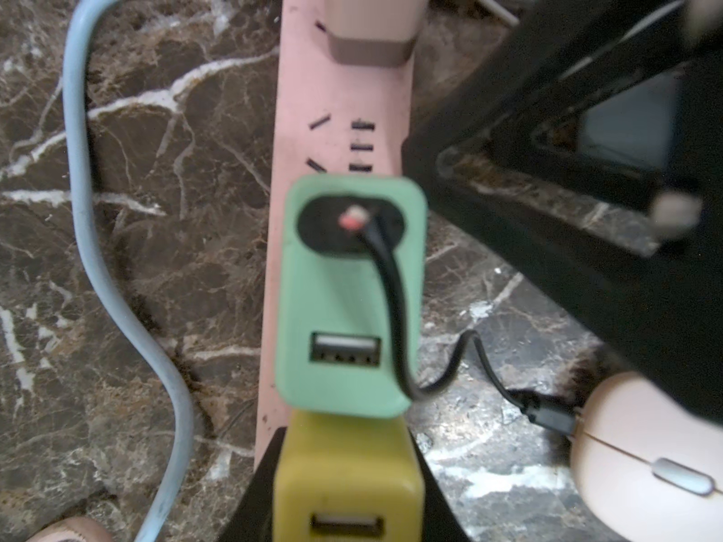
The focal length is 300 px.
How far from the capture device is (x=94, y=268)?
0.119 metres

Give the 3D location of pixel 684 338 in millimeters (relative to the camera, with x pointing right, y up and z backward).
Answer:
(45, -9, -46)

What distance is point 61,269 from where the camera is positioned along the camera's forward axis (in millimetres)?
129

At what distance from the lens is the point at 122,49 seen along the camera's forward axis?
127 mm

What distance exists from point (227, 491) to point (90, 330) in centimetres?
9.2

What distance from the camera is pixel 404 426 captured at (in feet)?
0.225

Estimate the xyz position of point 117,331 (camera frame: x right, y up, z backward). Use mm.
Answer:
(-110, -26, -129)

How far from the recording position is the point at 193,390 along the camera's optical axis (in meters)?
0.129

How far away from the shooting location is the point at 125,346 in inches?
5.07

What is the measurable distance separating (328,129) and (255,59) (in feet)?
0.185

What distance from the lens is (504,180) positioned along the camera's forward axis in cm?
12.7

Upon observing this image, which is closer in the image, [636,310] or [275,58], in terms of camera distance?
[636,310]

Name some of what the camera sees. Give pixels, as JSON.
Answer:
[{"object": "yellow adapter", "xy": [346, 483]}]

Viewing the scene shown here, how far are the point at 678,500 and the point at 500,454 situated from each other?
0.054m

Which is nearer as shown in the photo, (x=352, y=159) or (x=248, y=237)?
(x=352, y=159)

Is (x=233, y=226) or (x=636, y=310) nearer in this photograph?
(x=636, y=310)

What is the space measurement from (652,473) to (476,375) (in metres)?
0.062

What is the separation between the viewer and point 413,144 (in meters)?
0.091
